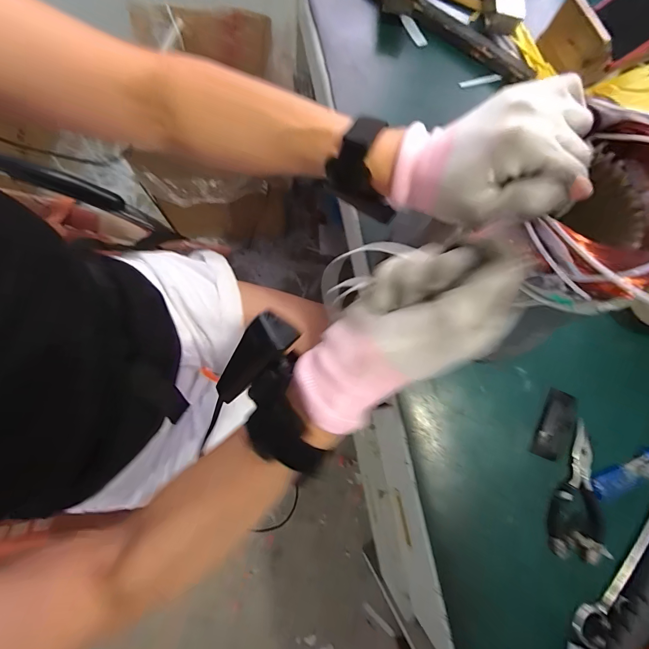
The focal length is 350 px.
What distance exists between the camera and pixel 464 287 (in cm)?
17.3

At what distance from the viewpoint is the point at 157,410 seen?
0.41 meters

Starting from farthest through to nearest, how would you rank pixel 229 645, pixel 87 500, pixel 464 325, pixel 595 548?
pixel 229 645, pixel 87 500, pixel 595 548, pixel 464 325

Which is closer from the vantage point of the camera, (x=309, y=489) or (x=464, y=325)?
(x=464, y=325)

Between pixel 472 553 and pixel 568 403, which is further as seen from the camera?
pixel 568 403

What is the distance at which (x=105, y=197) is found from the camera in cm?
51.7

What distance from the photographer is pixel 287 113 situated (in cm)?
26.4

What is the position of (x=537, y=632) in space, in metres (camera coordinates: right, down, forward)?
(0.193, 0.279, 0.317)

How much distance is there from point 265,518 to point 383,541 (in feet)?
1.20

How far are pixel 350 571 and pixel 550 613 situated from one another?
786mm

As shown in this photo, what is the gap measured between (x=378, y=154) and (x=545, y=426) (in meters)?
0.31

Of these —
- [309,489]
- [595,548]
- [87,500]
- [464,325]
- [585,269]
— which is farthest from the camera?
[309,489]

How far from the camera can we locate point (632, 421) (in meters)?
0.38

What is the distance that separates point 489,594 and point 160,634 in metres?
0.89

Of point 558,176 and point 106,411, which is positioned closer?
point 558,176

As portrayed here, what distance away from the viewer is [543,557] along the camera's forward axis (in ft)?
1.09

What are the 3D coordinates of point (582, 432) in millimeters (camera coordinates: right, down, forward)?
(262, 110, 357)

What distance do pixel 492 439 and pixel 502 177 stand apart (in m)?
0.27

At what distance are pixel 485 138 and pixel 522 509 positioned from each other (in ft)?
1.10

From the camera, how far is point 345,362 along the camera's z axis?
187mm

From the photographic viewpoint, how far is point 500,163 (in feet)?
0.66

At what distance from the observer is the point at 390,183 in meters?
0.25

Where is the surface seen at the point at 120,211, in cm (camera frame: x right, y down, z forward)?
(-31.1, -17.3, 53.4)
